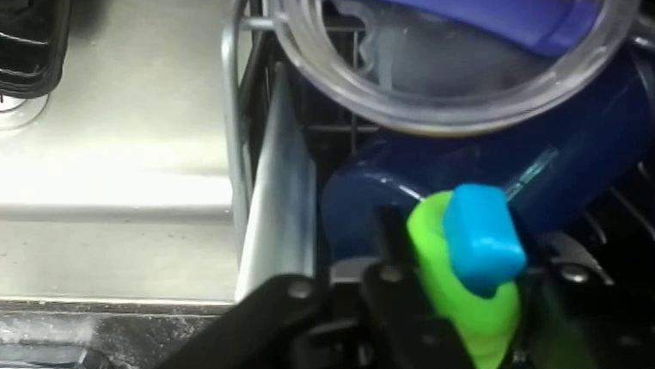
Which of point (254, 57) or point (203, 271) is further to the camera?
point (203, 271)

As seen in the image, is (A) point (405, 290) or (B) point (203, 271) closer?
(A) point (405, 290)

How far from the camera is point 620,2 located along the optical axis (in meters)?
0.140

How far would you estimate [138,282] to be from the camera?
1.705 feet

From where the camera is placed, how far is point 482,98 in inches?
5.71

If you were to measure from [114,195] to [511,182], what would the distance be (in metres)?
0.470

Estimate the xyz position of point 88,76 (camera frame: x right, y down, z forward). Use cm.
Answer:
(-20.4, -9.3, 53.9)

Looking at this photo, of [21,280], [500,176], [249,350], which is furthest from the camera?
[21,280]

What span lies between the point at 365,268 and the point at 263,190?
74 millimetres

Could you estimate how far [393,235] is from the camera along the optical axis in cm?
14.8

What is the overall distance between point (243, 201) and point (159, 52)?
1.154 ft

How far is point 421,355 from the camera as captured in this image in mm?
95

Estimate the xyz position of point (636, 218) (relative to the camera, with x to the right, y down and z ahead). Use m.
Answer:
(0.135, 0.015, 0.275)

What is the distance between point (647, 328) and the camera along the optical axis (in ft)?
0.336

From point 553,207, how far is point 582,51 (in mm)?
81

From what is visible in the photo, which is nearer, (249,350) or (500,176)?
(249,350)

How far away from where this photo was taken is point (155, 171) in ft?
1.911

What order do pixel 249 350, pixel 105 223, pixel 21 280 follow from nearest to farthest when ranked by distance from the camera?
pixel 249 350, pixel 21 280, pixel 105 223

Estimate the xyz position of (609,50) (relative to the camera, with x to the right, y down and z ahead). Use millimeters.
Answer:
(62, -29, 137)

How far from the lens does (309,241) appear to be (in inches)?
8.50

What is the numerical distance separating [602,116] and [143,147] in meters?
0.448

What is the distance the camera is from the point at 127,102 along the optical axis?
1.808 feet

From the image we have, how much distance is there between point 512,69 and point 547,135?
5.5 centimetres
